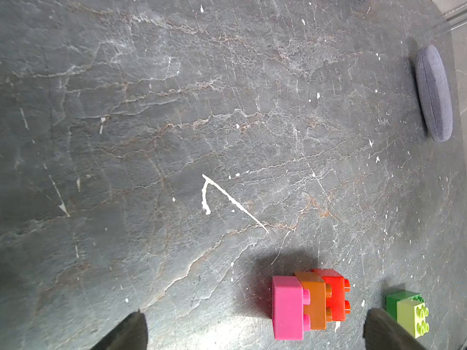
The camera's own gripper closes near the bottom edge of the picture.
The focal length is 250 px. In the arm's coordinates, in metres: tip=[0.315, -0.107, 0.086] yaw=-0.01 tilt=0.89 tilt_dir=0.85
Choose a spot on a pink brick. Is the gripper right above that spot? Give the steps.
Pink brick: at (290, 296)
Going straight down, the gripper lands at: (181, 292)
Error right in the picture ≈ 0.063 m
Error up in the picture ≈ -0.006 m
Picture right, in the arm's axes = (cos(yaw), sin(yaw)) = (cos(-0.01), sin(-0.01)) = (1.000, -0.010)
Picture up, in the arm's axes = (-sin(yaw), cos(yaw)) = (0.010, 1.000)
Move = error right * picture right + error up * picture up = 0.063 * (1.000, -0.010) + (-0.006) * (0.010, 1.000) = (0.063, -0.007) m
Goal = tip + move = (0.315, -0.107) + (0.063, -0.007) = (0.378, -0.114) m
Length of the move = sqrt(0.063^2 + (-0.007)^2) = 0.063 m
Lined up (within 0.02 m)? 0.063 >= 0.02, so no
